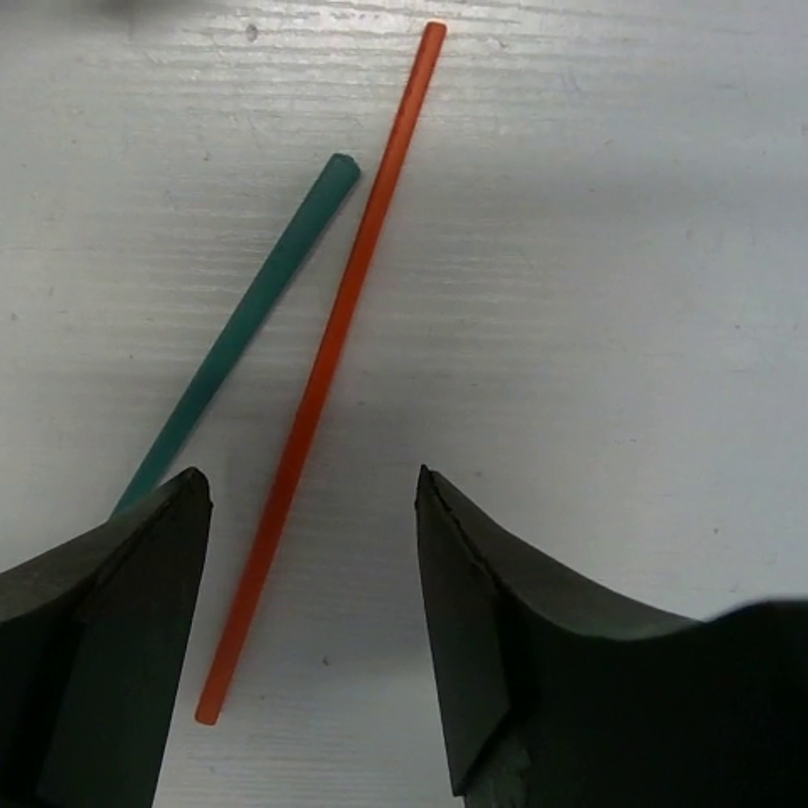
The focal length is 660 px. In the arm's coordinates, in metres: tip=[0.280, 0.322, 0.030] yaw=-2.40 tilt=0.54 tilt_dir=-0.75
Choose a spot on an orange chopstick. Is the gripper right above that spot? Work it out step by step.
Orange chopstick: pixel (297, 446)
Spot straight below the gripper: (318, 458)
Error right in the picture ≈ -0.005 m
Error up in the picture ≈ 0.003 m
Picture right, in the arm's axes = (cos(yaw), sin(yaw)) = (cos(-2.40), sin(-2.40)) = (-0.737, -0.675)
Picture up, in the arm's axes = (-sin(yaw), cos(yaw)) = (0.675, -0.737)
Move = error right × picture right + error up × picture up = -0.005 × (-0.737, -0.675) + 0.003 × (0.675, -0.737) = (0.006, 0.001) m
Goal = tip + move = (0.280, 0.322) + (0.006, 0.001) = (0.286, 0.323) m
Distance to move = √(0.006² + 0.001²) = 0.006 m
Lined up (within 0.02 m)? 0.006 < 0.02, so yes
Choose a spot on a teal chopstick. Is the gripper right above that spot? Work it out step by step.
Teal chopstick: pixel (337, 177)
Spot straight below the gripper: (318, 458)
Error right in the picture ≈ 0.005 m
Error up in the picture ≈ 0.066 m
Picture right, in the arm's axes = (cos(yaw), sin(yaw)) = (cos(-2.40), sin(-2.40)) = (-0.737, -0.675)
Picture up, in the arm's axes = (-sin(yaw), cos(yaw)) = (0.675, -0.737)
Move = error right × picture right + error up × picture up = 0.005 × (-0.737, -0.675) + 0.066 × (0.675, -0.737) = (0.041, -0.052) m
Goal = tip + move = (0.280, 0.322) + (0.041, -0.052) = (0.321, 0.270) m
Distance to move = √(0.041² + (-0.052)²) = 0.066 m
Lined up (within 0.02 m)? 0.066 ≥ 0.02, so no
